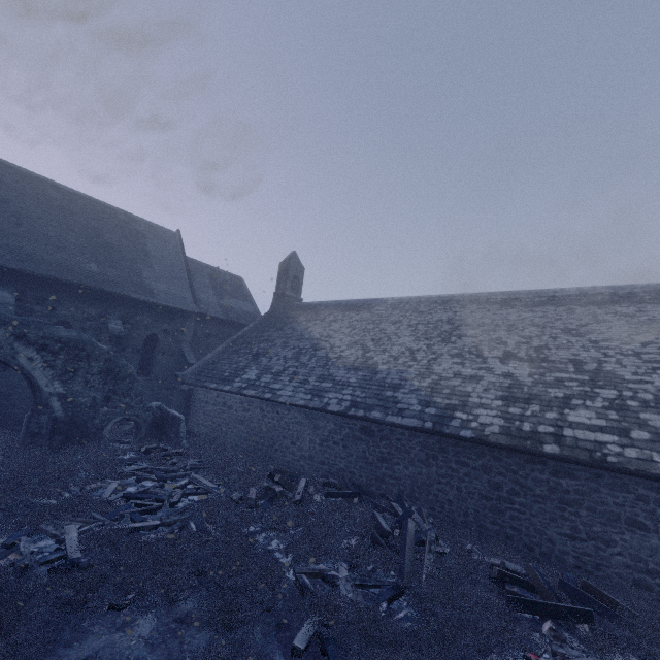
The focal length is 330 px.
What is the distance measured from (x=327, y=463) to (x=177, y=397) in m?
10.7

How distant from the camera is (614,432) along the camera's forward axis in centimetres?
817

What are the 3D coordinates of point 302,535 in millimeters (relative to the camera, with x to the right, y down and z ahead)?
(-634, 4776, 7660)

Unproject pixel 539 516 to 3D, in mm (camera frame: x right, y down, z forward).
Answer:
(5276, 4680, 8297)

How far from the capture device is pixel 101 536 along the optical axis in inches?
256

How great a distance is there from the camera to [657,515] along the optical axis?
7.10m

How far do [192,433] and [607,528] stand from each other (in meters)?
16.3

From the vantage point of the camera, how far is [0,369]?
13484mm

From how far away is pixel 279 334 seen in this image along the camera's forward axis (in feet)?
65.9

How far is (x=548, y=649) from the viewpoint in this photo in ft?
17.6

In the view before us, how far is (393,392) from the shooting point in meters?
12.2

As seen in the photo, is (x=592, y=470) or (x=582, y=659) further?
(x=592, y=470)

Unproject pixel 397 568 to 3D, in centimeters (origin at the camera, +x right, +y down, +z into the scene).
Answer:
(142, 501, 692)

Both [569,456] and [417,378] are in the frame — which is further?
[417,378]

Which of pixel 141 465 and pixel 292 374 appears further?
pixel 292 374

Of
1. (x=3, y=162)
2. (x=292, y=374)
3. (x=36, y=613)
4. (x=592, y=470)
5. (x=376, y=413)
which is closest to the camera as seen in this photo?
(x=36, y=613)

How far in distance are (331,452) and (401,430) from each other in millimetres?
2994

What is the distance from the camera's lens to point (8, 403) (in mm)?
14570

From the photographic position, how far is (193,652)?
4.68 metres

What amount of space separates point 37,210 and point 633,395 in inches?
1026

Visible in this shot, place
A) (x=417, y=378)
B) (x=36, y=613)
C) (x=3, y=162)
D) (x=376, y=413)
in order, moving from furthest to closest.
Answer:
(x=3, y=162) → (x=417, y=378) → (x=376, y=413) → (x=36, y=613)

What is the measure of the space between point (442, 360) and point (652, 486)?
6.57 metres

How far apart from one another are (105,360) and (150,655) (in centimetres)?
1164
